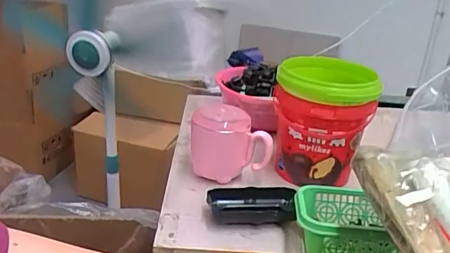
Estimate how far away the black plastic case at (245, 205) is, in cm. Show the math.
Endpoints: (208, 205), (295, 205)
True size ≈ 10.4 cm
Size in pixels = 295 - 208 = 87 px
Focal length ≈ 430 px
Distance from the camera = focal length × true size / size in pixels = 430 × 10.4 / 87 = 51.4 cm
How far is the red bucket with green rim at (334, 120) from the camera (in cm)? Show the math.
Endpoints: (327, 57), (327, 185)
True size ≈ 18.1 cm
Size in pixels = 185 - 57 = 128 px
Distance from the camera = focal length × true size / size in pixels = 430 × 18.1 / 128 = 60.8 cm
